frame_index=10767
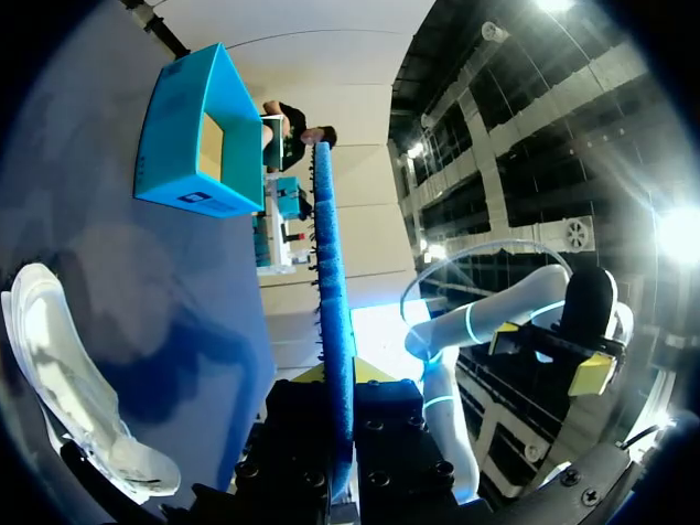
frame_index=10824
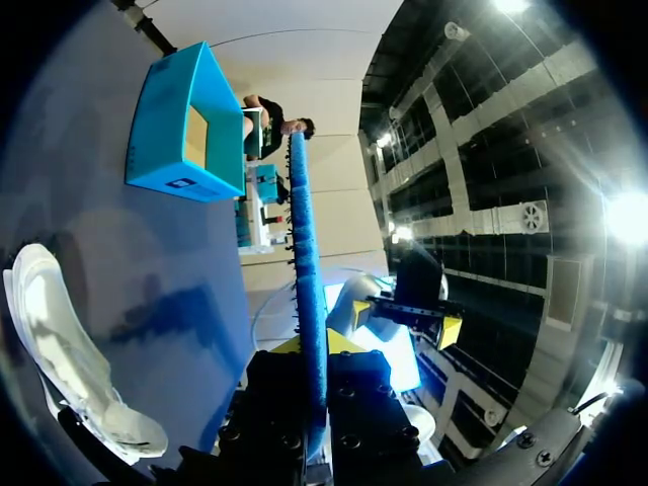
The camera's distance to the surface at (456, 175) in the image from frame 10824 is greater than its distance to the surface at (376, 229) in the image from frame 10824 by 1.3 m.
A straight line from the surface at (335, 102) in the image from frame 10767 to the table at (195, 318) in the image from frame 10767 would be 2.4 m long.
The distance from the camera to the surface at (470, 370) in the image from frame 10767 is 5.0 m.
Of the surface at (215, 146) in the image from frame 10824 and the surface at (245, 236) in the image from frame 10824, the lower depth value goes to the surface at (215, 146) in the image from frame 10824.
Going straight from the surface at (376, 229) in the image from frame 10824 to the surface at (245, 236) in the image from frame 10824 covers 1.4 m.
